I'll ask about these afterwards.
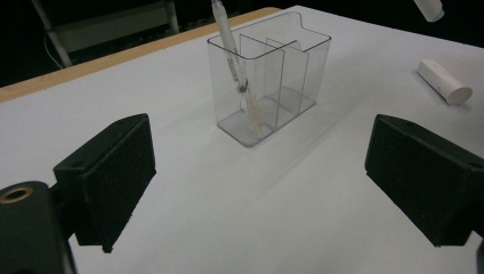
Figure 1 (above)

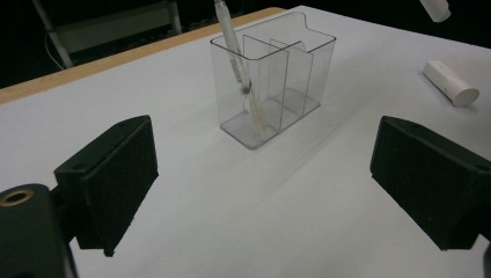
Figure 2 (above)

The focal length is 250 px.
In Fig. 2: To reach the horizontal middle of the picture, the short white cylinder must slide left.
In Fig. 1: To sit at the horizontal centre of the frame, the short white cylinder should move left.
